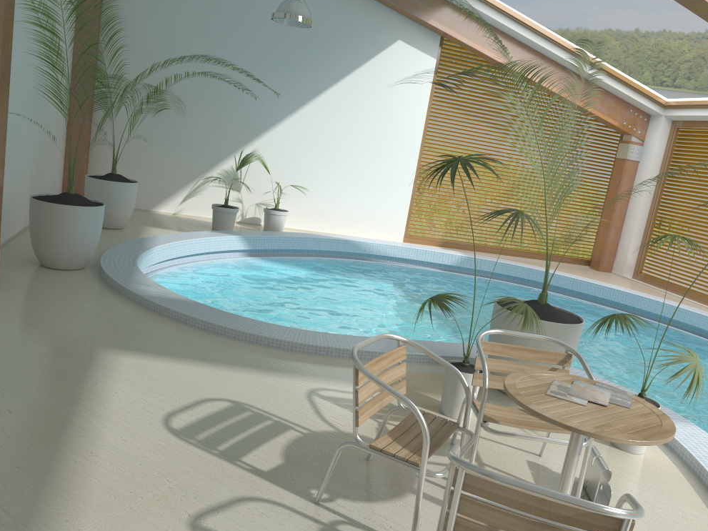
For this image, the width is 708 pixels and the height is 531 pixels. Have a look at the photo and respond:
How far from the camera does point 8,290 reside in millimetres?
5142

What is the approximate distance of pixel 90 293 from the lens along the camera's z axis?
5440 millimetres

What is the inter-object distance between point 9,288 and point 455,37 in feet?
26.6

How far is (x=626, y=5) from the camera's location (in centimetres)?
1638

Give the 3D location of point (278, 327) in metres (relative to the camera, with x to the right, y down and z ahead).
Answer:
(-0.61, 0.50, 5.12)

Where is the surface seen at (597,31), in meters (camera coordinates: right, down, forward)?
(6.43, -6.18, 16.74)

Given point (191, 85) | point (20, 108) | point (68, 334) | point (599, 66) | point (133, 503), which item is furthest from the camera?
point (191, 85)

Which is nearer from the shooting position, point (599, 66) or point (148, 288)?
point (599, 66)

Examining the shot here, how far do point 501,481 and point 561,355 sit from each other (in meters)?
1.84

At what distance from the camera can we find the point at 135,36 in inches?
381

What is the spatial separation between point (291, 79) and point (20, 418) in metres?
8.20

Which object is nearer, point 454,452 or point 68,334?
point 454,452

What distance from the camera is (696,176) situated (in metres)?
11.3

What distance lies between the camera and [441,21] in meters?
10.5

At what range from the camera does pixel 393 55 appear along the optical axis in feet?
35.3

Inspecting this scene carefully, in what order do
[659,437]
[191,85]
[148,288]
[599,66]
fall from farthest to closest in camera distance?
[191,85] → [148,288] → [599,66] → [659,437]

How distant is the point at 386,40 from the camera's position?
10663 mm

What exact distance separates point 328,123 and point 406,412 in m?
8.17

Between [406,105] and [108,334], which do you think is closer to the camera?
[108,334]

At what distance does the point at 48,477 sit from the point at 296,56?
8760 millimetres

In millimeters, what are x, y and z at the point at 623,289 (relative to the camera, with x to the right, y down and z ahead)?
(4323, 378, 10175)

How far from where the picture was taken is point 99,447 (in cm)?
305

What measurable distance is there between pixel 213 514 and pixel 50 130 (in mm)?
7110
